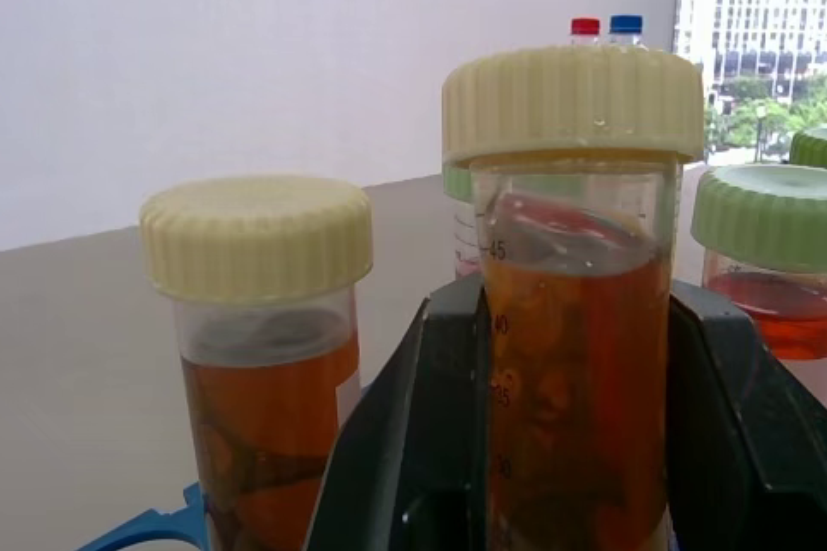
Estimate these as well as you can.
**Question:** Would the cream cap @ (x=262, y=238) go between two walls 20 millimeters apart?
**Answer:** No

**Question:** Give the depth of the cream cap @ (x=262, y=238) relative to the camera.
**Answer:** It's 112 millimeters away.

